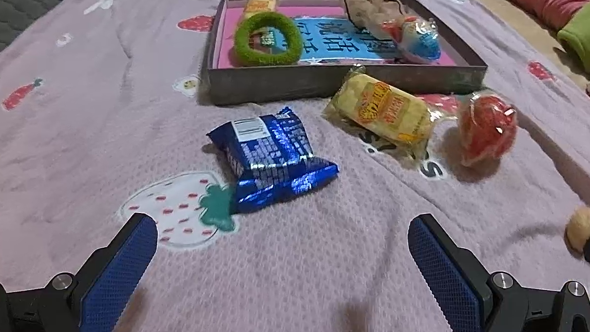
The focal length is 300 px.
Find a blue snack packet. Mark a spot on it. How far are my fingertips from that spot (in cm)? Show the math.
Where the fingertips would meet: at (284, 207), depth ≈ 13.1 cm
Blue snack packet: at (271, 157), depth ≈ 18.6 cm
Forward = object depth - fingertip depth = 18.6 - 13.1 = 5.5 cm
Right of the fingertips ≈ -0.9 cm
Down from the fingertips ≈ -1.7 cm
Distance = sqrt(forward^2 + right^2 + down^2) = sqrt(5.5^2 + (-0.9)^2 + (-1.7)^2) = 5.8 cm
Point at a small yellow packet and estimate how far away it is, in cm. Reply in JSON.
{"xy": [260, 4], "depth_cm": 37.8}
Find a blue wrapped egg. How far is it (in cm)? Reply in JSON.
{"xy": [419, 38], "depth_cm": 29.5}
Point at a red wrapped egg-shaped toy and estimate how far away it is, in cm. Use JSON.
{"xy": [487, 128], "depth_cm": 18.1}
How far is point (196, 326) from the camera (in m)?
0.120
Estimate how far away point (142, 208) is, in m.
0.171
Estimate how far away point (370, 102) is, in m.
0.231
